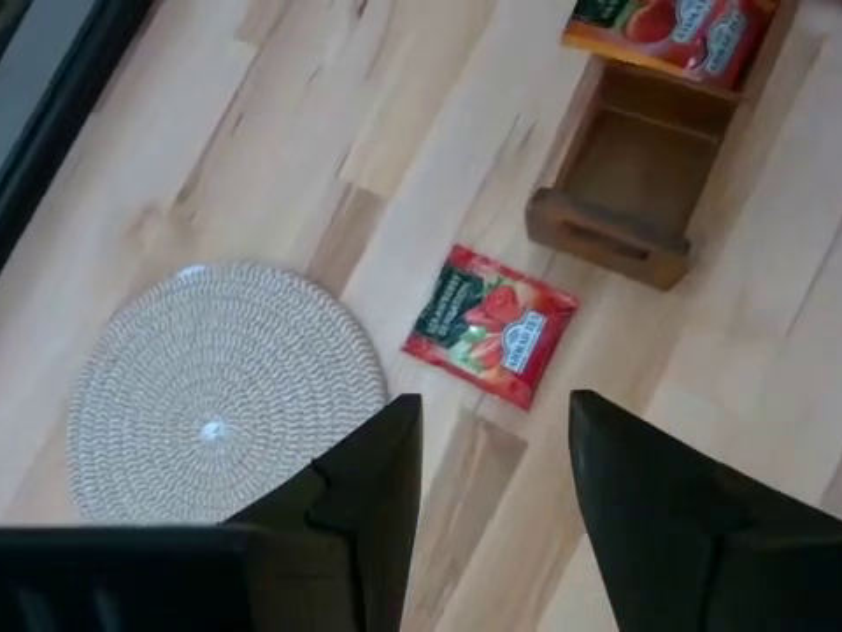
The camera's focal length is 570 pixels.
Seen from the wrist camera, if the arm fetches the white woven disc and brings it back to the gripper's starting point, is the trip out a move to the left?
Yes
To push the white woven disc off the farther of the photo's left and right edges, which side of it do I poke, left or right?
Left
